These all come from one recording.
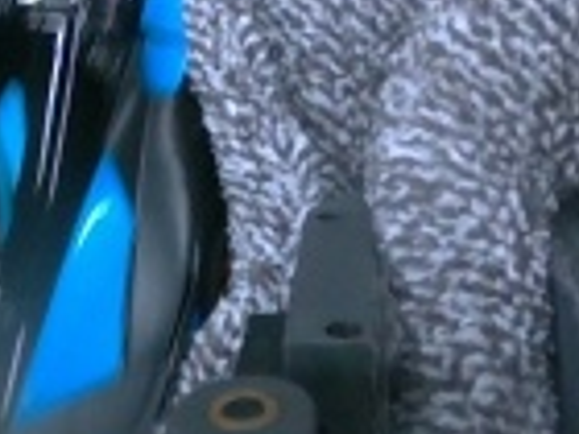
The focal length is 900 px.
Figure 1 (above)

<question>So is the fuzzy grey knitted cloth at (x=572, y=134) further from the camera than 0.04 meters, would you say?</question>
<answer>yes</answer>
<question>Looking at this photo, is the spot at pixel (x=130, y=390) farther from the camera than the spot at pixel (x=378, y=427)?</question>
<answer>yes</answer>
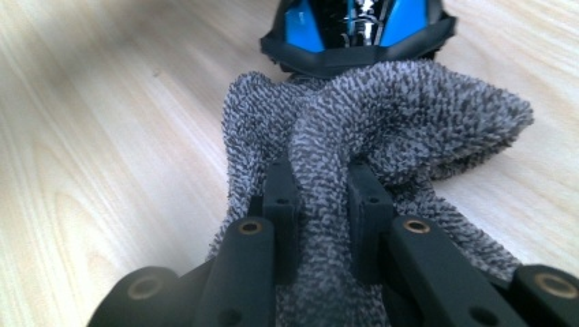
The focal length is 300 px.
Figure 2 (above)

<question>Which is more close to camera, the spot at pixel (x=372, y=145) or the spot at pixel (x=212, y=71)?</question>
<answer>The spot at pixel (x=372, y=145) is closest.</answer>
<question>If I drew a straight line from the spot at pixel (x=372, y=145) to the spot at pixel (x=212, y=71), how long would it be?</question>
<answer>My estimate is 0.104 meters.</answer>
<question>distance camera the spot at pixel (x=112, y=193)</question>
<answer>Close to 0.147 meters.</answer>
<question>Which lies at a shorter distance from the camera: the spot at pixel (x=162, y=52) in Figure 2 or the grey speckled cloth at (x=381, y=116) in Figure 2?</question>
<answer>Closer: the grey speckled cloth at (x=381, y=116) in Figure 2</answer>
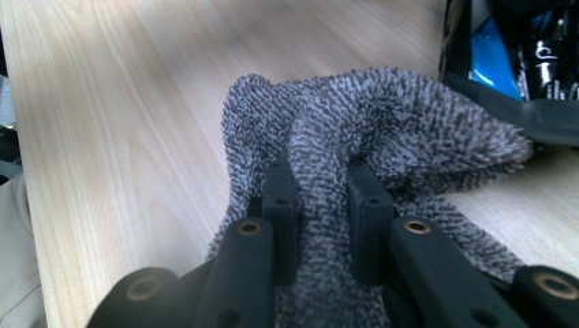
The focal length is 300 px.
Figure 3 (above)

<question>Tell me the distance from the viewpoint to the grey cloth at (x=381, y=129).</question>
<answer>Somewhere near 0.090 meters.</answer>
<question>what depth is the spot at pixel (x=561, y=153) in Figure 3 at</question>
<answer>Roughly 0.103 meters.</answer>
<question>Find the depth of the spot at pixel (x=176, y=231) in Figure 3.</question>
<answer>That's 0.136 meters.</answer>
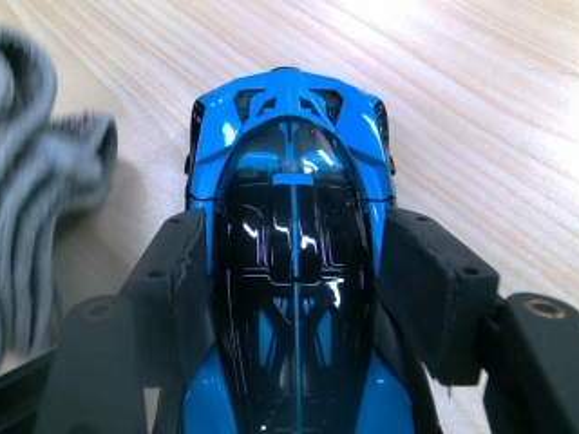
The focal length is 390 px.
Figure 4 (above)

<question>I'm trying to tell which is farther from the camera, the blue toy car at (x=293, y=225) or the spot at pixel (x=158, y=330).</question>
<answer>The blue toy car at (x=293, y=225) is more distant.</answer>
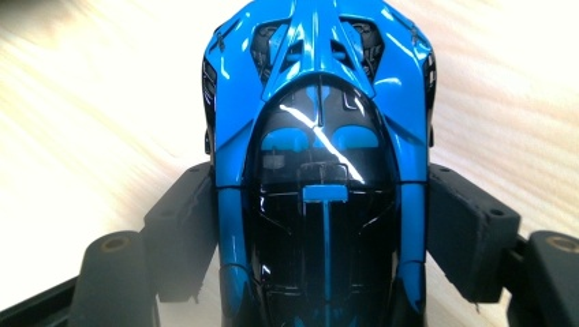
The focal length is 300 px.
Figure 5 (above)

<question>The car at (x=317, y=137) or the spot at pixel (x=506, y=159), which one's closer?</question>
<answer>The car at (x=317, y=137), it seems.</answer>
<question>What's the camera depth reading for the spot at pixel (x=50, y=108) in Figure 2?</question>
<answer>Looks like 0.179 meters.</answer>
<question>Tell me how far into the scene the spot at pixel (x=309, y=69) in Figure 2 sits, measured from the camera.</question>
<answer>Close to 0.095 meters.</answer>
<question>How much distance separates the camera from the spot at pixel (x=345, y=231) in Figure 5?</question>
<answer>It's roughly 0.069 meters from the lens.</answer>
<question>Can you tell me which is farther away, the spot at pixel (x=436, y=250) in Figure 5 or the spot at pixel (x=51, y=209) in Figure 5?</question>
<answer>It's the spot at pixel (x=51, y=209) in Figure 5.</answer>
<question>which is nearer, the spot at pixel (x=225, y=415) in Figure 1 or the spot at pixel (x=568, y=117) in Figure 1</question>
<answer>The spot at pixel (x=225, y=415) in Figure 1 sits closer.</answer>
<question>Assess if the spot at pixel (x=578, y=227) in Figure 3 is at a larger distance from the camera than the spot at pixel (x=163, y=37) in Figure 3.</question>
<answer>no</answer>
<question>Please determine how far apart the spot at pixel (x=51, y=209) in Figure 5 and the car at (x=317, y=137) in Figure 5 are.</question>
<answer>~0.165 meters</answer>
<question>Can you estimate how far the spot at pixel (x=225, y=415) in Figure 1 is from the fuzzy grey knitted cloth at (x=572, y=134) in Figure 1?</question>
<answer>Just about 0.044 meters.</answer>
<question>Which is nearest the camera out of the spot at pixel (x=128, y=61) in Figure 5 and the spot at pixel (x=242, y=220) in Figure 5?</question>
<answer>It looks like the spot at pixel (x=242, y=220) in Figure 5 is nearer.</answer>
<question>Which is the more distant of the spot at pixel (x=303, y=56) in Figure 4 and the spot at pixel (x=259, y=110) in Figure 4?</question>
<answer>My answer is the spot at pixel (x=303, y=56) in Figure 4.</answer>
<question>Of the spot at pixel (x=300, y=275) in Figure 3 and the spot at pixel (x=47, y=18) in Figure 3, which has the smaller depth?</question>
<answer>The spot at pixel (x=300, y=275) in Figure 3 sits closer.</answer>
